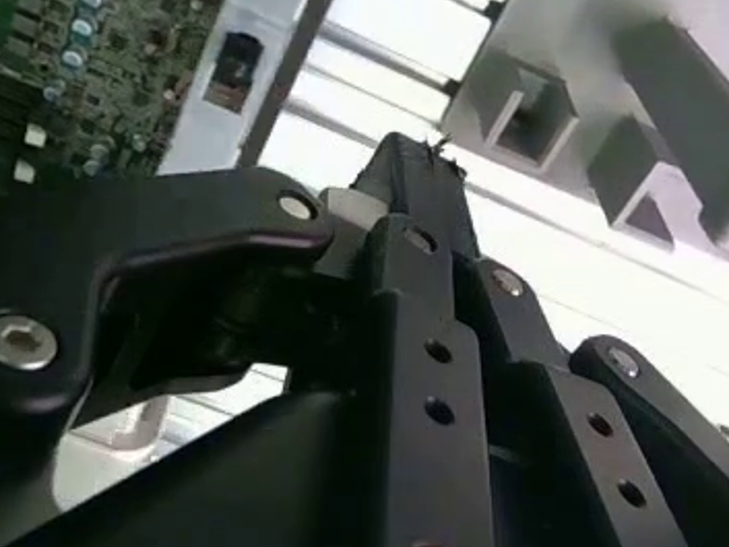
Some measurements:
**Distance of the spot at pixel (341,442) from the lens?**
8.6 cm

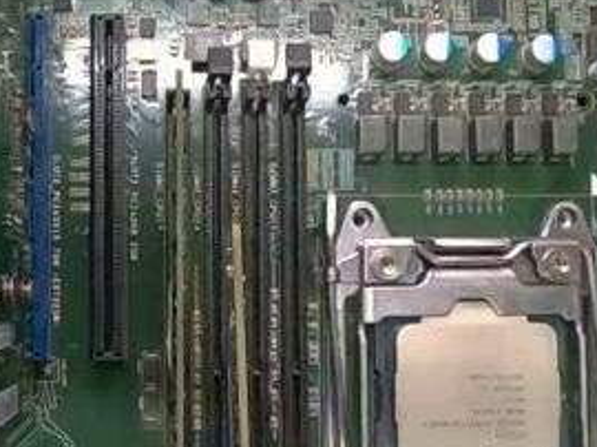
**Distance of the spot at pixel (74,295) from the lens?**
22.6 cm

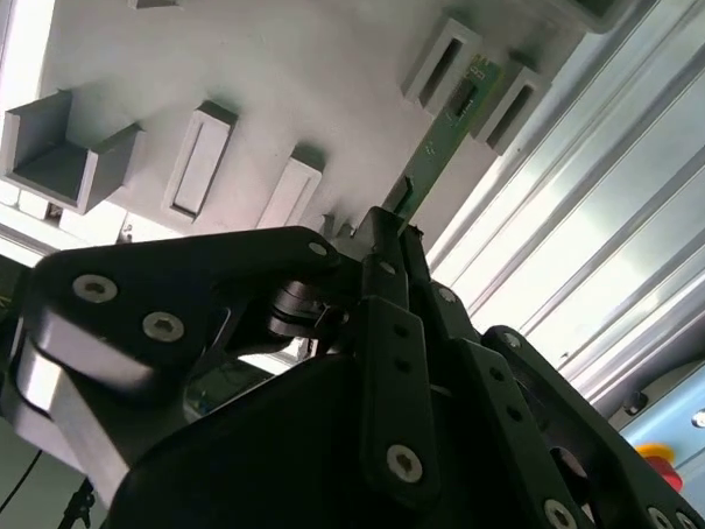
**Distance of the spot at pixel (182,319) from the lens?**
7.5 cm

